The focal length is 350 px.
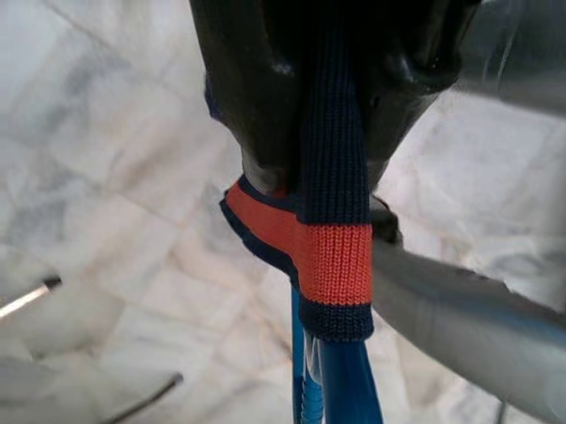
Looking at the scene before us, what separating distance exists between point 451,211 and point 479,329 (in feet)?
2.249

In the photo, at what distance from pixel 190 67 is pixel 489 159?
2.418 ft

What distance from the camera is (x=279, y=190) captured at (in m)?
0.082

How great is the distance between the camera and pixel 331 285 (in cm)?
6.4

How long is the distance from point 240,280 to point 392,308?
2.109ft

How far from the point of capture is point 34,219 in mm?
826

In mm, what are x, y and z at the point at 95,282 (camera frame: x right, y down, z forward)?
(-471, 160, 896)

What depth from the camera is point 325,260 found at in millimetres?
62

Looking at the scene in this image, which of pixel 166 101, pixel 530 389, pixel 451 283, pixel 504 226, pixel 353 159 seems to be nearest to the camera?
pixel 353 159

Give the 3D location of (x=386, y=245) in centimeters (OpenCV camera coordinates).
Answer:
(12.7, 3.2, 43.3)

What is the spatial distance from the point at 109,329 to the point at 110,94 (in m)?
0.606

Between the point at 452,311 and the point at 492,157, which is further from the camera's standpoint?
the point at 492,157

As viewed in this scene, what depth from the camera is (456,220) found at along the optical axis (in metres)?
0.926

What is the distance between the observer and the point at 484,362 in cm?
29.2

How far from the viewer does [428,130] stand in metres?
0.827

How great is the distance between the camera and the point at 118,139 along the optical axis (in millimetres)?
779

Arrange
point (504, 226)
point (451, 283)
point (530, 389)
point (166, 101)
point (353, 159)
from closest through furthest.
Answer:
point (353, 159) < point (530, 389) < point (451, 283) < point (166, 101) < point (504, 226)

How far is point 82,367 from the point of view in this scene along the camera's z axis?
99.0 centimetres

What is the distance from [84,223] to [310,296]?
0.906 meters

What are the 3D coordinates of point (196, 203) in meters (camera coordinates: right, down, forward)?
(-0.209, -0.038, 0.870)

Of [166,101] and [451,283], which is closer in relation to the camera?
[451,283]

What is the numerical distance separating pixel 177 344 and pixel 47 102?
69.0cm

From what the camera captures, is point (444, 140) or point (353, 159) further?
point (444, 140)
